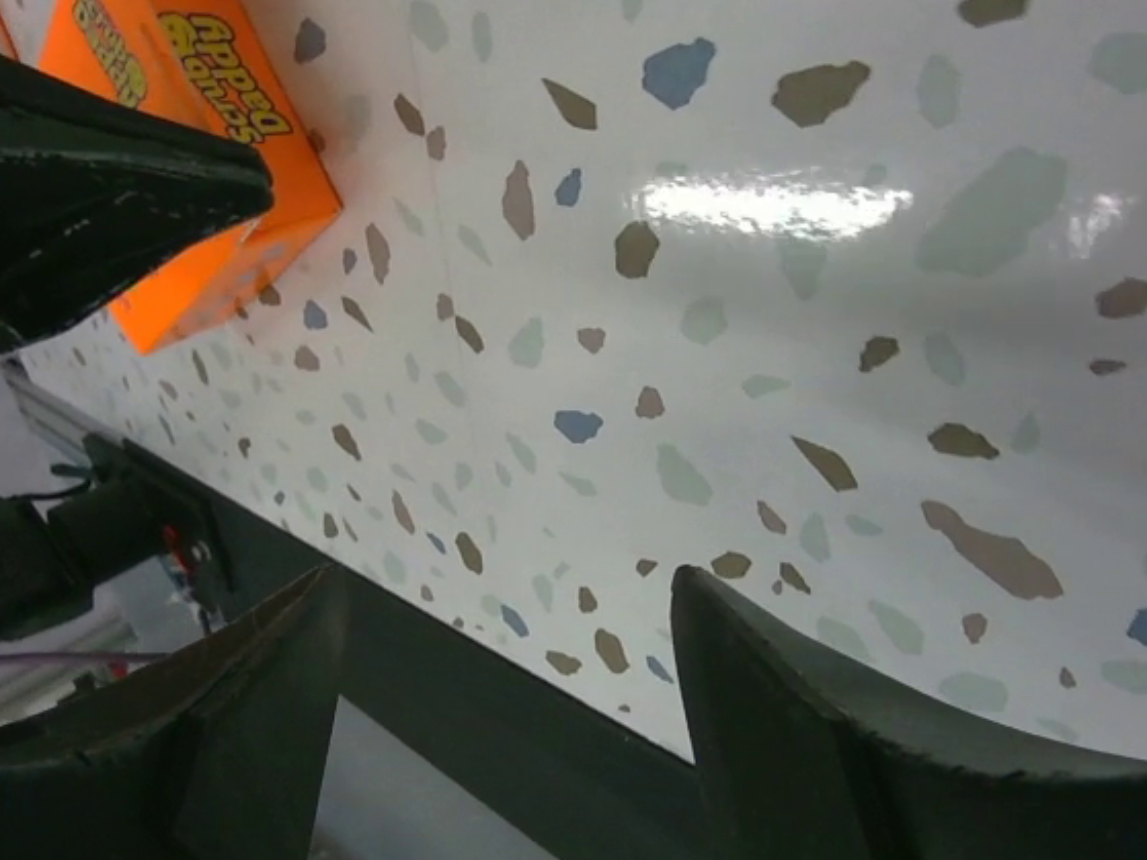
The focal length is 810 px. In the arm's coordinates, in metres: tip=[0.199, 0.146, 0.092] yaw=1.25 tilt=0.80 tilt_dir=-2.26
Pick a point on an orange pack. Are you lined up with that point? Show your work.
Orange pack: pixel (167, 50)
Where the gripper would land if it went straight down: (748, 413)
Gap right in the image ~ -0.181 m
Gap up in the image ~ 0.069 m
Image right, in the arm's axes = (cos(yaw), sin(yaw)) = (cos(1.25), sin(1.25)) = (0.315, 0.949)
Image up, in the arm's axes = (-sin(yaw), cos(yaw)) = (-0.949, 0.315)
Move = gap right * image right + gap up * image up = -0.181 * (0.315, 0.949) + 0.069 * (-0.949, 0.315) = (-0.122, -0.150) m
New position = tip + move = (0.199, 0.146) + (-0.122, -0.150) = (0.077, -0.004) m
Distance to move = sqrt((-0.122)**2 + (-0.150)**2) = 0.193 m
Lined up (within 0.02 m)? 0.193 >= 0.02, so no
